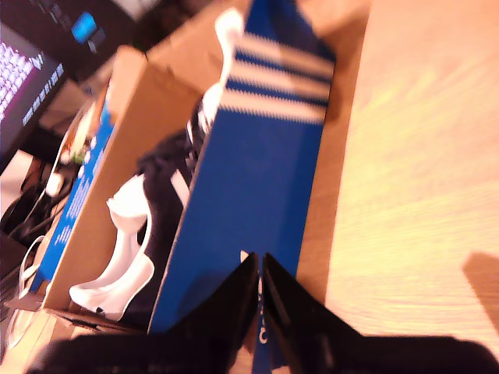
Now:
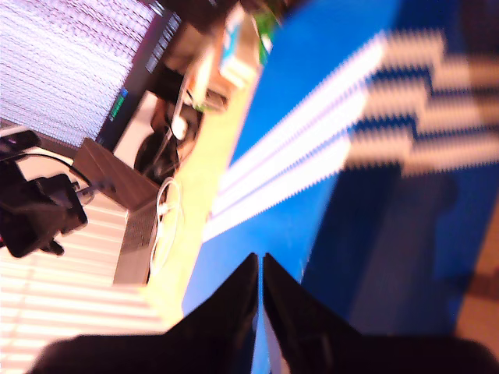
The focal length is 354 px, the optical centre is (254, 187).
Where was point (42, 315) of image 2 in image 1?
out of view
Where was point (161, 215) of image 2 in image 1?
[26, 280]
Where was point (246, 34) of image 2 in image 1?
hidden
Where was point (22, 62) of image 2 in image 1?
out of view
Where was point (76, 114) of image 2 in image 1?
out of view
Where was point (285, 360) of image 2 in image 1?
on the gripper
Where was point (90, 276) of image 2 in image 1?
out of view
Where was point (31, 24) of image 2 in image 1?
out of view
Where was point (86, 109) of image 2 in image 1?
out of view
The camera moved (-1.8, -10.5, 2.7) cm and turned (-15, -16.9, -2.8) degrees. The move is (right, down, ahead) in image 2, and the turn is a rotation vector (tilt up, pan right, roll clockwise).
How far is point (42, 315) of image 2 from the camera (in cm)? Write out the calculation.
Match in image 1: out of view, so can't triangulate
Depth ≈ 103.0 cm
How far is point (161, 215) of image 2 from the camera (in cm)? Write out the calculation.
Match in image 1: (26, 280)
Lens distortion: small
With the camera's turn undone = (26, 280) rotated by (15, 16.9, 2.8) degrees = (156, 172)
Disparity in y = 172 - 215 = -43 px
Pixels from centre = 172 - 187 = -15 px
Depth = (focal length * move down - pixels from centre * move ahead) / disparity = (354 * (-10.5) - (-15) * 2.7) / (-43) = (-3717 - (-40.5)) / (-43) = -3676.5 / (-43) = 85.5 cm
